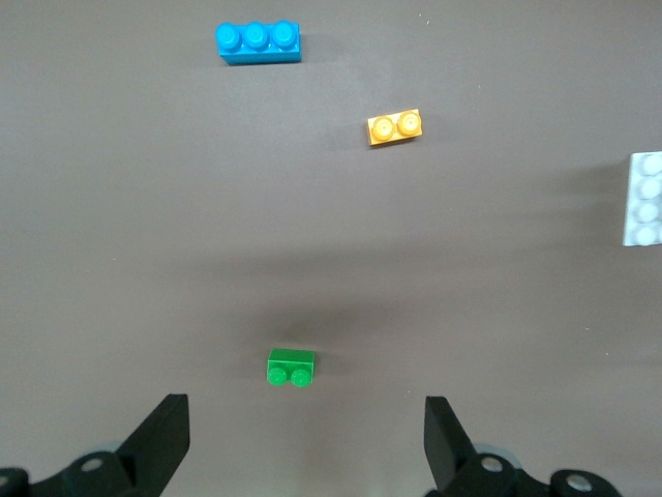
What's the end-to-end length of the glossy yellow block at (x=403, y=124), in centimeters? roughly 6.4cm
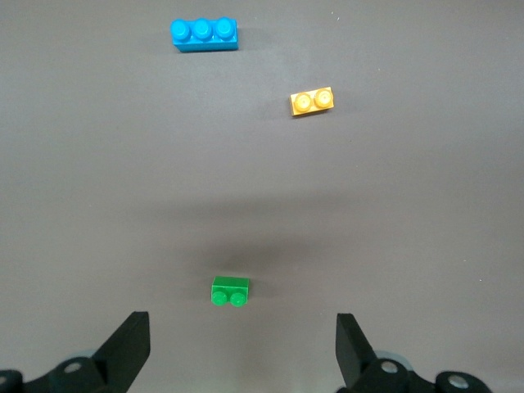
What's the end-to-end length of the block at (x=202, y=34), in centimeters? roughly 9.3cm
